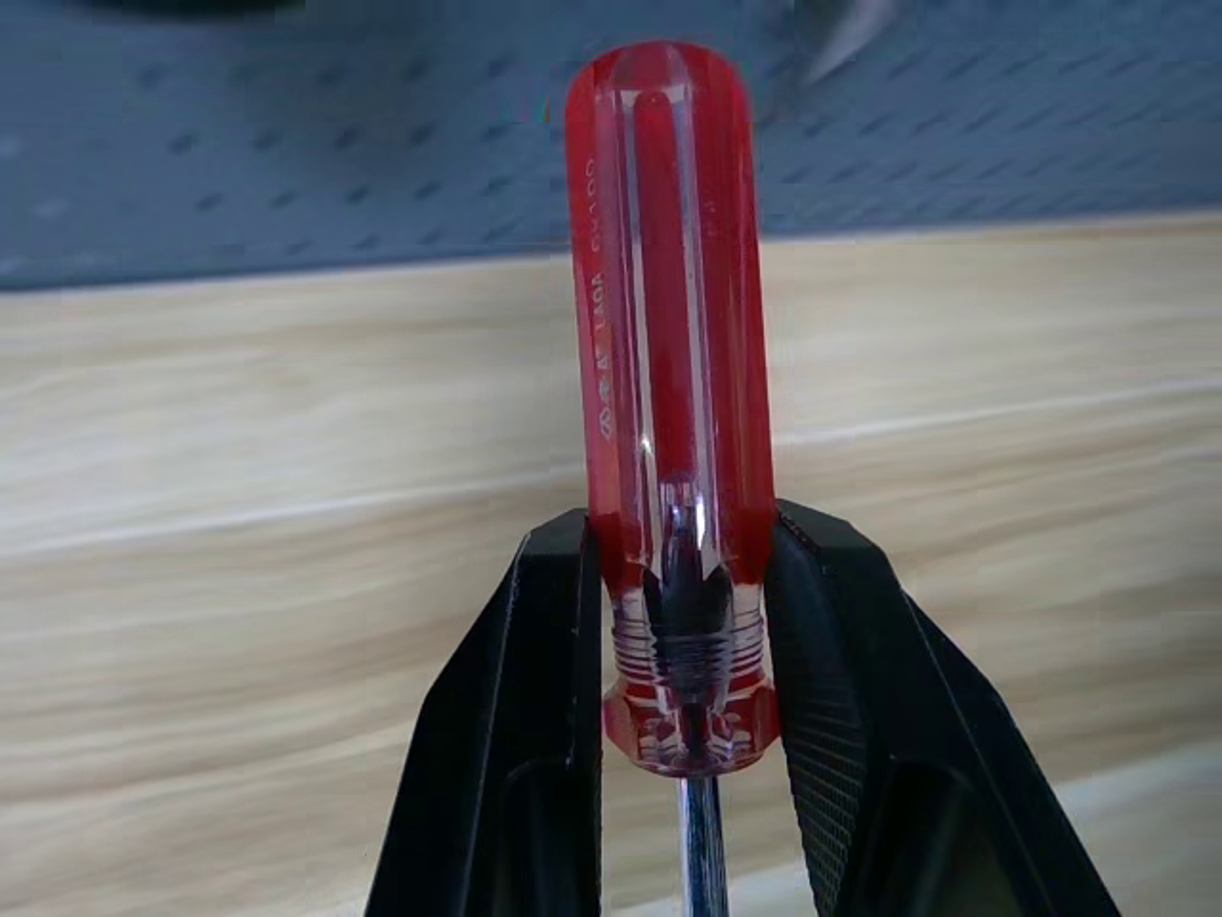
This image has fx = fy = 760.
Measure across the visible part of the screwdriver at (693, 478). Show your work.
Actual size ≈ 2.2 cm
Edges: (589, 485), (770, 473)
Size in the image = sqrt((770 - 589)^2 + (485 - 473)^2) = 181 px
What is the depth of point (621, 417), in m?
0.090
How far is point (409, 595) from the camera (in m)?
0.240
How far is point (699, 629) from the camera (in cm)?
9.3
